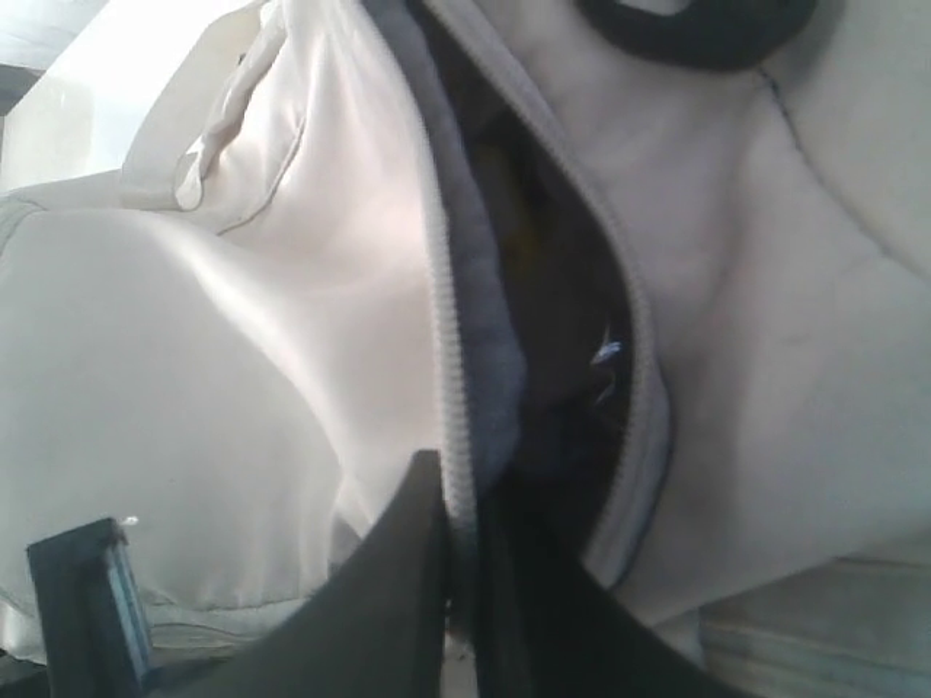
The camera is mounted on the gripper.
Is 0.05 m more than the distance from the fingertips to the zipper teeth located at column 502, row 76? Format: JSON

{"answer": false}

